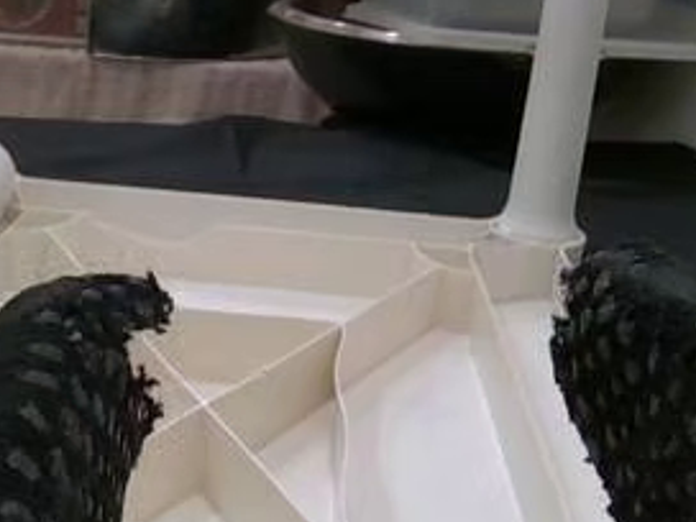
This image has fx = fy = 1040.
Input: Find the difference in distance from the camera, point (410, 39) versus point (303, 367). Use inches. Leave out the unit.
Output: 16.0
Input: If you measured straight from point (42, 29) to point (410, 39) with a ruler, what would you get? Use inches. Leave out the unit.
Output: 17.5
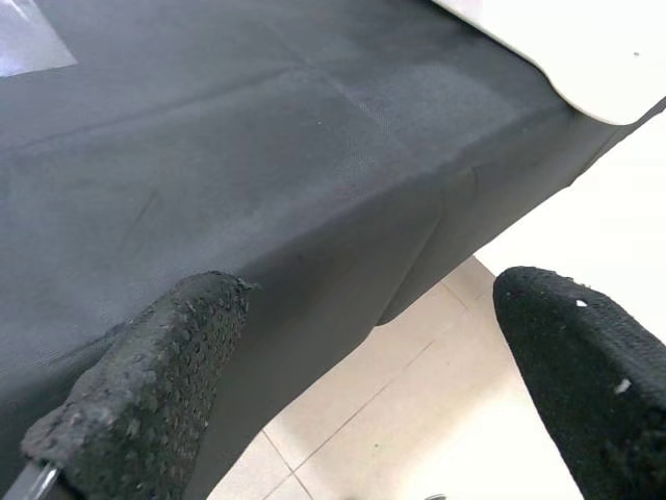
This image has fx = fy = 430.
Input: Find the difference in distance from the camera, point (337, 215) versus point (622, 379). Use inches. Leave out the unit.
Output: 4.5
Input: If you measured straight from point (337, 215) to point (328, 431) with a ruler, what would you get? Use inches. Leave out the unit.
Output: 26.5
